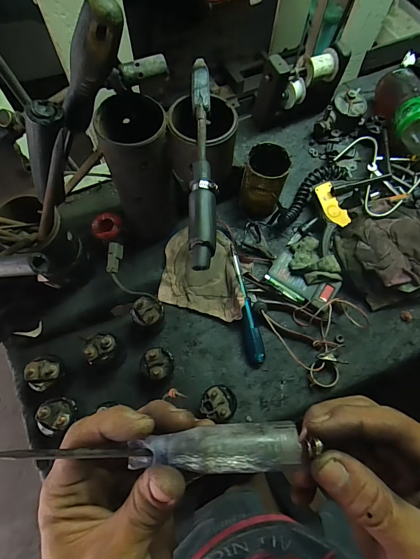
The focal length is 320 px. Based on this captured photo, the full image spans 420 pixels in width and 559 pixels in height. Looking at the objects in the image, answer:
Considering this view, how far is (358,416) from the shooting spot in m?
0.178

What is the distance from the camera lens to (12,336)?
51.7 centimetres

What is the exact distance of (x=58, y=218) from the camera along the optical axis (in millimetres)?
408

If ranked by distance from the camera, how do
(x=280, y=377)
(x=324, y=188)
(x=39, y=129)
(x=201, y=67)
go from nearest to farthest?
1. (x=39, y=129)
2. (x=201, y=67)
3. (x=280, y=377)
4. (x=324, y=188)

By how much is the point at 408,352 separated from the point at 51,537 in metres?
0.559

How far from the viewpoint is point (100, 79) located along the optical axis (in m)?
0.256

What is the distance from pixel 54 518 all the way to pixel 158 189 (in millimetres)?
397

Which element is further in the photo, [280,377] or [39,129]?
[280,377]

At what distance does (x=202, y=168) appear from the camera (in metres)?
0.363

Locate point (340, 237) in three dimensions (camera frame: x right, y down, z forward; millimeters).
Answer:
(233, -75, 579)

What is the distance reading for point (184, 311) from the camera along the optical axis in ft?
1.834

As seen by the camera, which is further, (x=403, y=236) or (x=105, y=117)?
(x=403, y=236)

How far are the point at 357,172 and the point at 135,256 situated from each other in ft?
1.589

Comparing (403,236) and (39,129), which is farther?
(403,236)

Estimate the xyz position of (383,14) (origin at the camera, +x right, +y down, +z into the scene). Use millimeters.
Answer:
(428, -655, 799)

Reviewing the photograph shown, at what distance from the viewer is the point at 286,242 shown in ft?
1.986

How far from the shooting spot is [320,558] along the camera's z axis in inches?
12.96

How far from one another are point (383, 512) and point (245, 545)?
23.7 centimetres

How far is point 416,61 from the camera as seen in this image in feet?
2.625

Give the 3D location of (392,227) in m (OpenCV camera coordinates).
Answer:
(0.316, -0.091, 0.562)

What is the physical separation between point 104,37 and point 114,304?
0.411m

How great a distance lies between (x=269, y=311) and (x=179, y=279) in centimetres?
16.6

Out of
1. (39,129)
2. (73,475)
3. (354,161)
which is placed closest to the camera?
(73,475)
